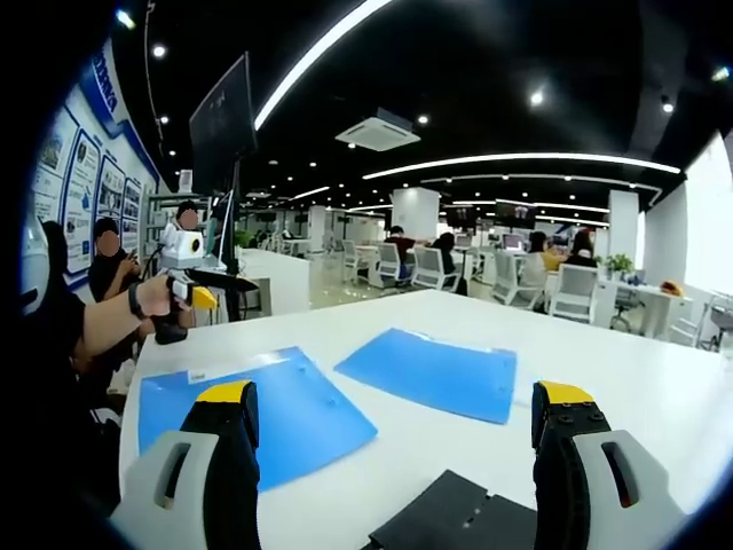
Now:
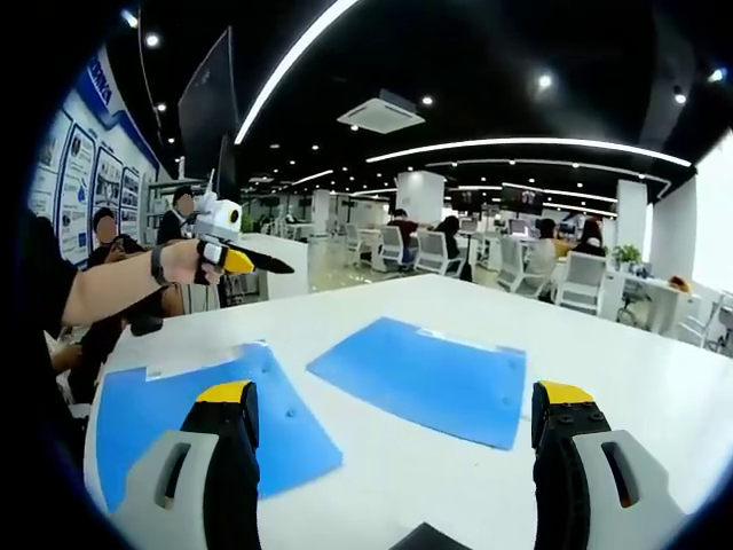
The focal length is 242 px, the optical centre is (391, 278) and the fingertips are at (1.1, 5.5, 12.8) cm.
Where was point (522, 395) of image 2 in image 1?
[514, 385]
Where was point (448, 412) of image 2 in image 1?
[455, 398]
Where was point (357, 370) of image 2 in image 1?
[377, 370]
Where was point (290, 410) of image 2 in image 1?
[330, 400]
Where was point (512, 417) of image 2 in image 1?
[506, 401]
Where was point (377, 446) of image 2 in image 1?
[402, 423]
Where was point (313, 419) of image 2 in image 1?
[351, 405]
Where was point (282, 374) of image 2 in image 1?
[318, 372]
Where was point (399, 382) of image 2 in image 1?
[413, 377]
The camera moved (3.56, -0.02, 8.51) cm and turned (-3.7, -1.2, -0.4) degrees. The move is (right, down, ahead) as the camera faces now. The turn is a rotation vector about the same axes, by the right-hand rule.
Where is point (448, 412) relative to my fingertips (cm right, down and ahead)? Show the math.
In image 1: (455, 398)
Lens distortion: significant, but it mostly cancels in the depth
With the camera's turn undone = (455, 398) rotated by (3.7, 1.2, 0.4) degrees = (458, 380)
Parallax in y = 380 - 412 = -32 px
Pixels from centre = 380 - 278 = 102 px
Depth = (focal length * move down - pixels from centre * move ahead) / parallax = (242 * (-0.02) - 102 * 8.51) / (-32) = (-4.84 - 868.02) / (-32) = -872.86 / (-32) = 27.3 cm
Right of the camera ~ 7.4 cm
Down from the camera ~ 17.4 cm
From the fingertips = (right, down, depth) - fingertips = (7.4, 17.4, 27.3) - (1.1, 5.5, 12.8) = (6.3, 11.9, 14.5) cm
Is that point where the fingertips would close? no
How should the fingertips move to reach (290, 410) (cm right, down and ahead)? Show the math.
In image 1: (330, 400)
Lens distortion: too large to triangulate
Depth ~ 22.4 cm
Right of the camera ~ -11.3 cm
Down from the camera ~ 14.8 cm
From the fingertips = (right, down, depth) - fingertips = (-11.3, 14.8, 22.4) - (1.1, 5.5, 12.8) = (-12.4, 9.3, 9.6) cm
Is that point where the fingertips would close? no
